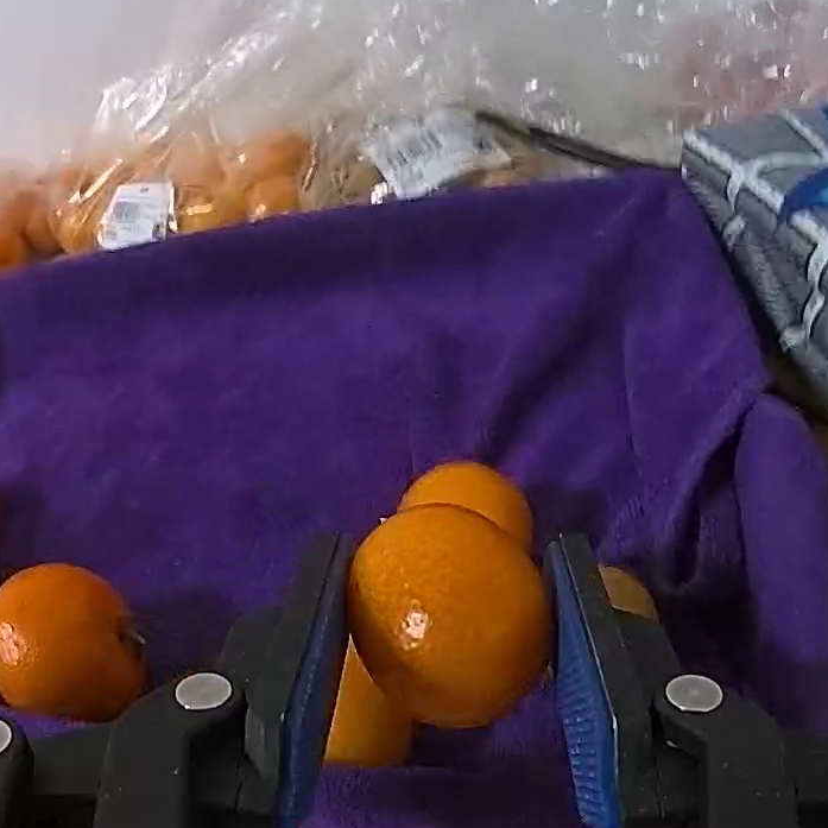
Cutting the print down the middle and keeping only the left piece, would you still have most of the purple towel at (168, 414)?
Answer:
Yes.
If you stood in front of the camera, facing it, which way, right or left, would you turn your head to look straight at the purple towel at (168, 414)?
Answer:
Right.
